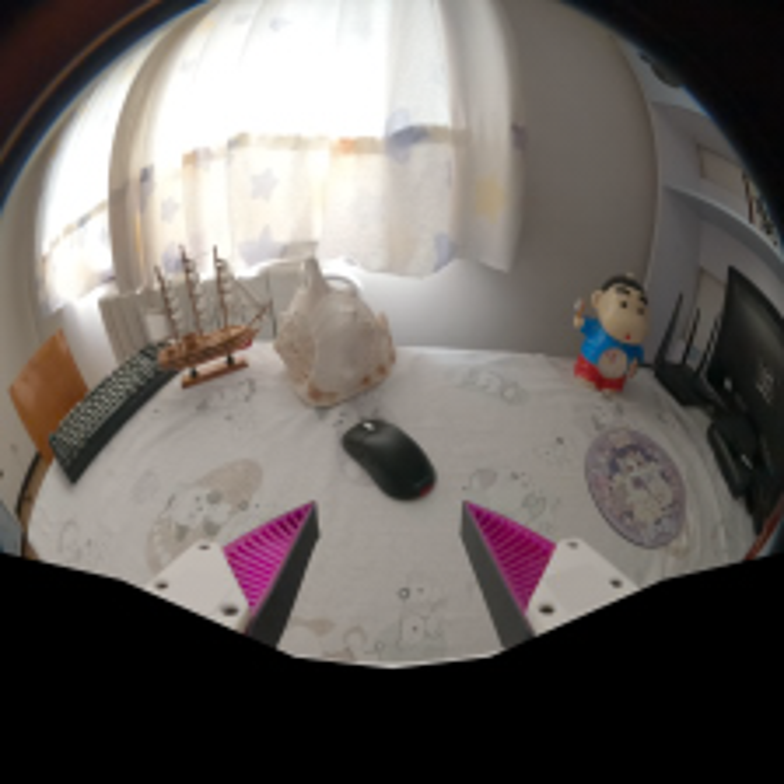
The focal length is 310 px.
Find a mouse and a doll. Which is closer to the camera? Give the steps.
Mouse: at (390, 456), depth ≈ 33.9 cm
Doll: at (610, 351), depth ≈ 44.5 cm
Depths: 33.9 < 44.5
Answer: mouse
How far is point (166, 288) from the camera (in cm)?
34.4
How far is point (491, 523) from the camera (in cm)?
12.3
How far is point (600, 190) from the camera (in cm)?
50.9
